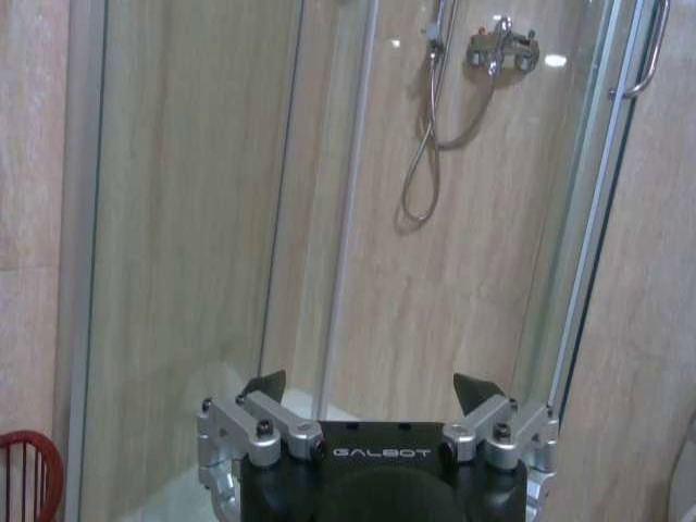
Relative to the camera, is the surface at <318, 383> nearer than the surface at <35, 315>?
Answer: No
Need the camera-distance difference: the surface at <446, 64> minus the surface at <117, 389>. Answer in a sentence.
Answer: Depth-wise, the surface at <446, 64> exceeds the surface at <117, 389> by 44.9 centimetres.
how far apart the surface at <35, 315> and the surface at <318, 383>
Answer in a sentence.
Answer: From the surface at <35, 315> to the surface at <318, 383> it is 93.3 centimetres.
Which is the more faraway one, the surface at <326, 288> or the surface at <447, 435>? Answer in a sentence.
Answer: Of the pair the surface at <326, 288> and the surface at <447, 435>, the one farther out is the surface at <326, 288>.
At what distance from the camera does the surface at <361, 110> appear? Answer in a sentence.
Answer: Seen from the camera, the surface at <361, 110> lies at a depth of 129.3 centimetres.
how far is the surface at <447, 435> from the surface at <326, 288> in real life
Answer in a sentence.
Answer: Taking depth into account, the surface at <326, 288> and the surface at <447, 435> are 123.5 centimetres apart.
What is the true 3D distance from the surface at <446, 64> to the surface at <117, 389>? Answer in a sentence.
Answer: The distance of the surface at <446, 64> from the surface at <117, 389> is about 116.7 centimetres.
